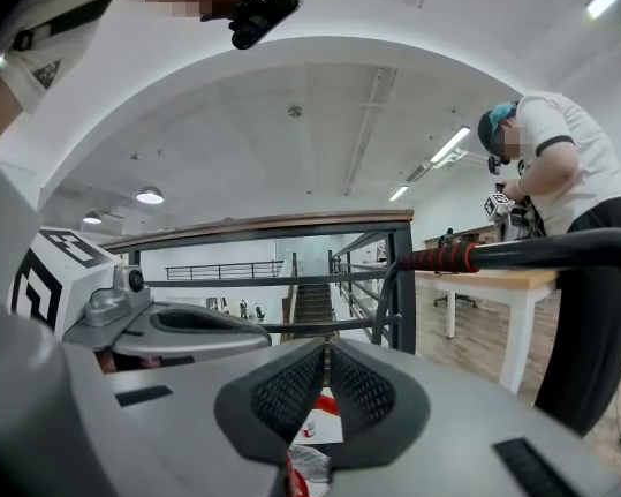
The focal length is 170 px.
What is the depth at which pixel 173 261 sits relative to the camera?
6.845 m

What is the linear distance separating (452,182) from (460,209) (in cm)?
86.2

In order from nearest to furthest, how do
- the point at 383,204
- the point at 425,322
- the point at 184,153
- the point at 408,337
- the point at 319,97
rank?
the point at 408,337 < the point at 425,322 < the point at 319,97 < the point at 184,153 < the point at 383,204

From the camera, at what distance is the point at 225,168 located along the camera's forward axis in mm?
4509

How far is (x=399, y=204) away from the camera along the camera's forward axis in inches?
253.93

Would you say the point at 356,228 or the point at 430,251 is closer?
the point at 430,251

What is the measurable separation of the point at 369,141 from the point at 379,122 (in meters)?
0.555

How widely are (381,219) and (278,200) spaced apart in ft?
20.208

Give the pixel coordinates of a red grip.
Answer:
[448, 258]

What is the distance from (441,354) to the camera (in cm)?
109.2

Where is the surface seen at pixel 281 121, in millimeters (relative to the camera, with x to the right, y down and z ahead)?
(-613, -2547, 3071)

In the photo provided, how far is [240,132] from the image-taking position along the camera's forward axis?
3.236 meters

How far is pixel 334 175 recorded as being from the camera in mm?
5253

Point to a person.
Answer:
(566,175)

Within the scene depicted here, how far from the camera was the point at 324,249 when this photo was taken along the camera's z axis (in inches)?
292.05

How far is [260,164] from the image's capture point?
177.93 inches

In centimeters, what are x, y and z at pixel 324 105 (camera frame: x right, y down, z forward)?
(20.8, -261.8, 267.5)

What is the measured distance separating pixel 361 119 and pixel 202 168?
428.3 centimetres

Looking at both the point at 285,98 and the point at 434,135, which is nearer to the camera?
the point at 285,98
